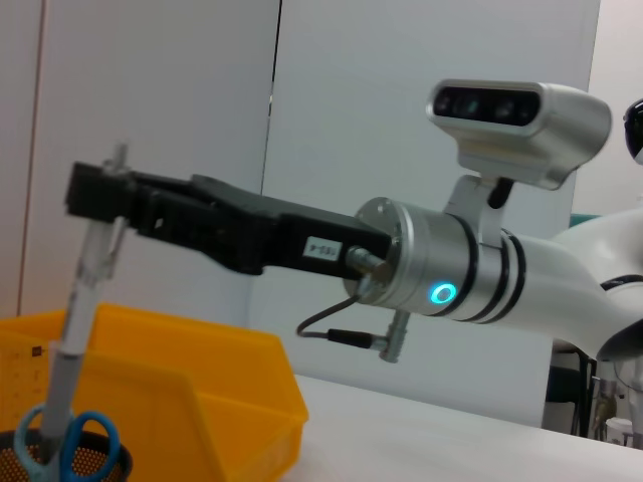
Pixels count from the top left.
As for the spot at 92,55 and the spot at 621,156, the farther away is the spot at 621,156.
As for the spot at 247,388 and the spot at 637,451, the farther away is the spot at 637,451.
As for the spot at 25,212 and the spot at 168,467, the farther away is the spot at 25,212.
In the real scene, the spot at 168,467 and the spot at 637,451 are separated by 0.544 meters, point to point.
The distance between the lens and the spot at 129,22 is 0.556 meters.
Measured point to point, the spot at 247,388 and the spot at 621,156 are 2.156 meters apart.
